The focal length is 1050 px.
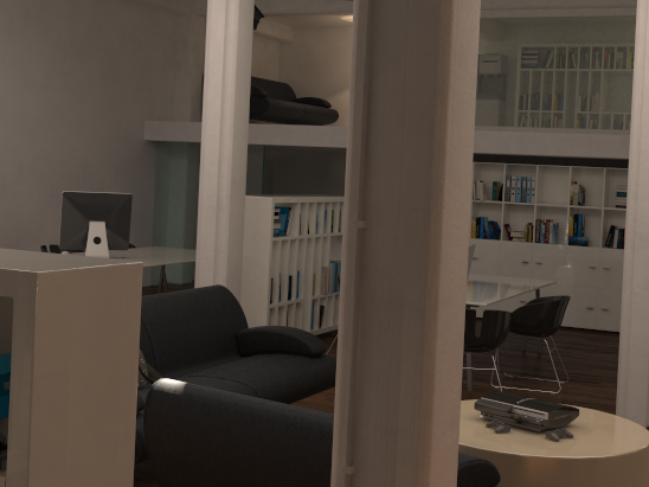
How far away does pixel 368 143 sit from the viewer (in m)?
4.03

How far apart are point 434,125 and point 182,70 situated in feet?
52.6

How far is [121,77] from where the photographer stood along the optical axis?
18.1 metres

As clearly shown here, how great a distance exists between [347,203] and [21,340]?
1382mm

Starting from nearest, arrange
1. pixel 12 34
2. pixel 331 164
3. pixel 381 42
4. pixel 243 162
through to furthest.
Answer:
pixel 381 42
pixel 243 162
pixel 12 34
pixel 331 164

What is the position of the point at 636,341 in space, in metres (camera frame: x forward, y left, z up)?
(9.77, -2.92, -0.92)

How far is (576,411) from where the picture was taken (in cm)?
727

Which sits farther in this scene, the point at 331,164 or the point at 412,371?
the point at 331,164

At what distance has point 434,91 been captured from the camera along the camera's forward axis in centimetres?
391

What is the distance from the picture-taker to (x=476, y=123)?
676 inches

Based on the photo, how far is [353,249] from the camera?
13.4 feet

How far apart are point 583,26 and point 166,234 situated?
817cm

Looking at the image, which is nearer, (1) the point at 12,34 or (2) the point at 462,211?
(2) the point at 462,211

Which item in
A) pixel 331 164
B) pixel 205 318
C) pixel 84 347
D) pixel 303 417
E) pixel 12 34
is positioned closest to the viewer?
pixel 84 347

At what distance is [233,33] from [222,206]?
1926mm

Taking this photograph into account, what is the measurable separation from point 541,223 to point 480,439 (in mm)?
9695

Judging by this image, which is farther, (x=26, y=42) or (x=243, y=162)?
(x=26, y=42)

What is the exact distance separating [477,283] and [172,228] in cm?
773

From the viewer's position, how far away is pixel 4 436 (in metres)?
3.40

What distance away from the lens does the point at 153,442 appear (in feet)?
18.1

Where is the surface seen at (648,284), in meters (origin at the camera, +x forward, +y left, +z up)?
(9.69, -3.02, -0.39)

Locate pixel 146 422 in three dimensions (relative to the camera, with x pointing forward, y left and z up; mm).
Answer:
(5514, 915, -918)

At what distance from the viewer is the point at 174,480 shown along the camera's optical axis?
5530mm
